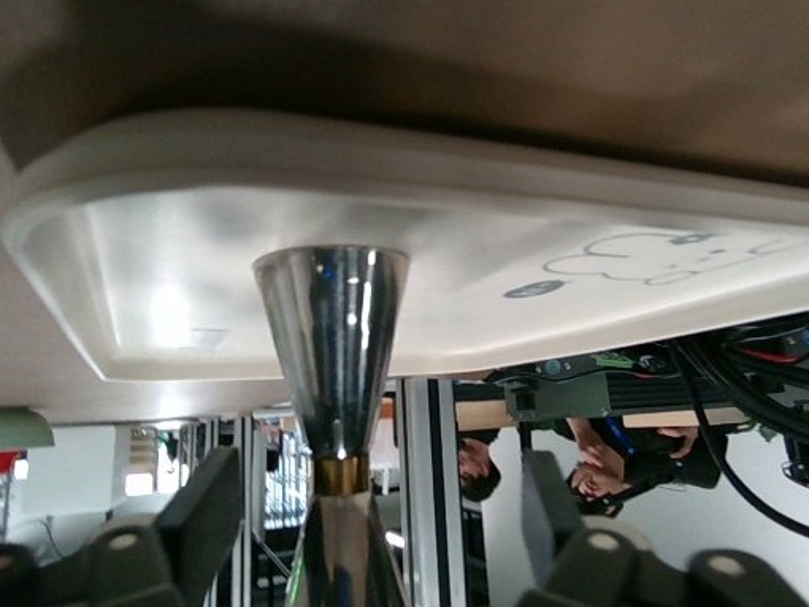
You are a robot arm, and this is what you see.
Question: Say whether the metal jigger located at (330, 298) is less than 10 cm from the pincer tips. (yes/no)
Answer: yes

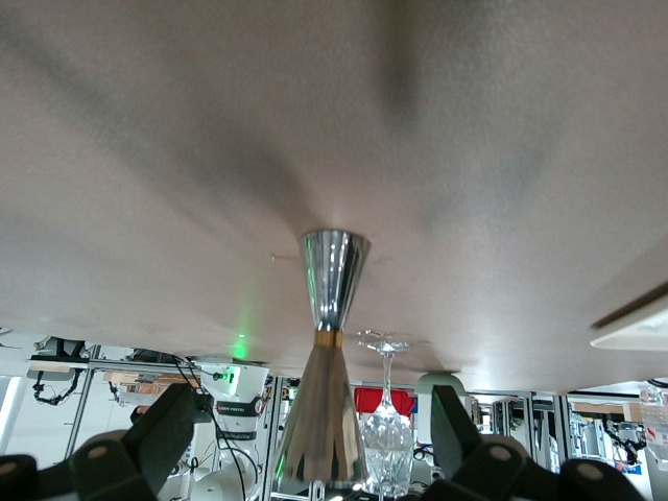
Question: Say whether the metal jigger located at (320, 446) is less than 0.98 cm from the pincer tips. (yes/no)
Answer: no

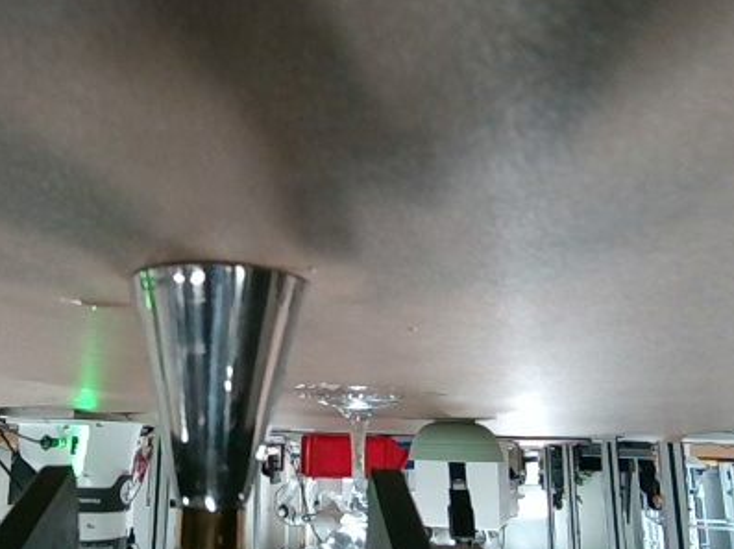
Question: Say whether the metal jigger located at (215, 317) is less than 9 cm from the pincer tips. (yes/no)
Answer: yes

